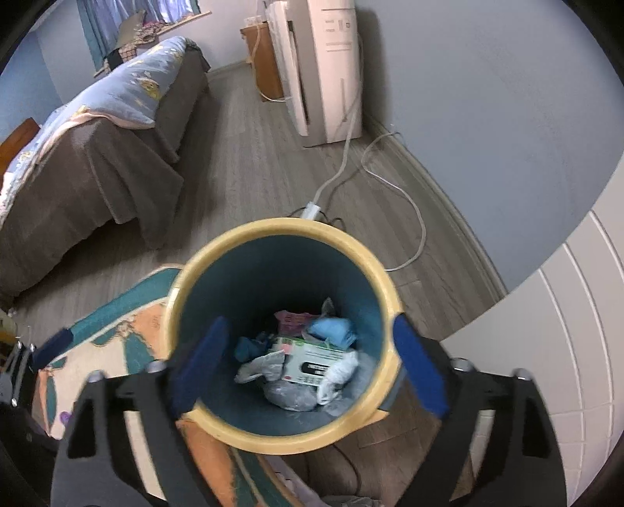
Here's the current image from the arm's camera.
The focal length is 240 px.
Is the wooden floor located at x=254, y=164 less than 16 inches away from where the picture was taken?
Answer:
nope
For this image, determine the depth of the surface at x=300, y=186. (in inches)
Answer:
approx. 28.1 inches
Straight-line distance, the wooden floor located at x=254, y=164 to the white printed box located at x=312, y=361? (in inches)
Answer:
approx. 28.0 inches
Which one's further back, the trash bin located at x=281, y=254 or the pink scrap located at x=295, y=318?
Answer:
the pink scrap
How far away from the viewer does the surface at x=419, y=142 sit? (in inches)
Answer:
approx. 22.1 inches
